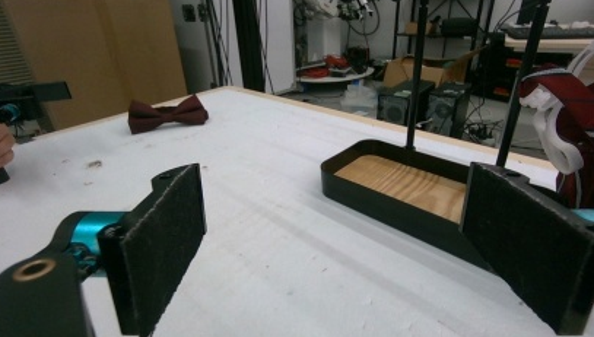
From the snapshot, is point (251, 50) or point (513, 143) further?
point (513, 143)

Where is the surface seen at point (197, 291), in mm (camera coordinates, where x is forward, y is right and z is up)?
(231, -72, -90)

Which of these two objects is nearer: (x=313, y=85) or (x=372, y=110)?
(x=372, y=110)

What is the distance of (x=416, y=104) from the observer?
0.322 meters

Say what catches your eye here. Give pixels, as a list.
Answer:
- tray [399,197]

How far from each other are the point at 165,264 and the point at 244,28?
1.488m

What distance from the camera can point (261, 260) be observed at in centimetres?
25.4

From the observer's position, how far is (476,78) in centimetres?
248.3

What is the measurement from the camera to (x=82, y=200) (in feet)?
1.141

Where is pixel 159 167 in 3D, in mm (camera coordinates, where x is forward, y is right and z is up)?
(408, -176, 2)

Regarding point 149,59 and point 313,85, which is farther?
point 313,85

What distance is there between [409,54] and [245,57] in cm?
195.7

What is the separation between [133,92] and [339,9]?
1903mm

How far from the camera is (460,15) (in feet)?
8.904

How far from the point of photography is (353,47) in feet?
10.929

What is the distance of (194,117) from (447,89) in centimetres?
157.2

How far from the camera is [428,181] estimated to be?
324 mm

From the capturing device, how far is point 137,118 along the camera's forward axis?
0.517 metres
